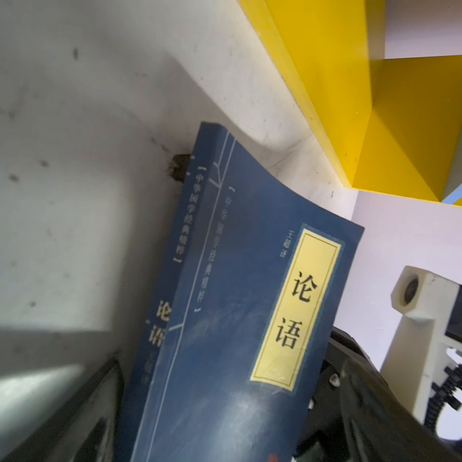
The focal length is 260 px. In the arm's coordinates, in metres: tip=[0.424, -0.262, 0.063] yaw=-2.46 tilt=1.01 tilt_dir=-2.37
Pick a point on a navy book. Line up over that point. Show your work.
Navy book: at (258, 257)
Going straight down, the gripper lands at: (192, 354)
Error right in the picture ≈ 0.046 m
Error up in the picture ≈ 0.022 m
Picture right, in the arm's axes = (cos(yaw), sin(yaw)) = (cos(-2.46), sin(-2.46)) = (-0.777, -0.630)
Picture up, in the arm's axes = (-sin(yaw), cos(yaw)) = (0.630, -0.777)
Move = error right × picture right + error up × picture up = 0.046 × (-0.777, -0.630) + 0.022 × (0.630, -0.777) = (-0.022, -0.046) m
New position = tip + move = (0.424, -0.262) + (-0.022, -0.046) = (0.402, -0.308) m
Length of the move = √((-0.022)² + (-0.046)²) = 0.051 m
Lined up before the move (within 0.02 m)? 0.051 ≥ 0.02, so no
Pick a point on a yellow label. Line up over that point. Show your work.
Yellow label: at (278, 361)
Going straight down, the gripper lands at: (192, 354)
Error right in the picture ≈ 0.048 m
Error up in the picture ≈ -0.038 m
Picture right, in the arm's axes = (cos(yaw), sin(yaw)) = (cos(-2.46), sin(-2.46)) = (-0.777, -0.630)
Picture up, in the arm's axes = (-sin(yaw), cos(yaw)) = (0.630, -0.777)
Move = error right × picture right + error up × picture up = 0.048 × (-0.777, -0.630) + (-0.038) × (0.630, -0.777) = (-0.061, -0.001) m
New position = tip + move = (0.424, -0.262) + (-0.061, -0.001) = (0.363, -0.263) m
Length of the move = √((-0.061)² + (-0.001)²) = 0.061 m
Lined up before the move (within 0.02 m)? 0.061 ≥ 0.02, so no
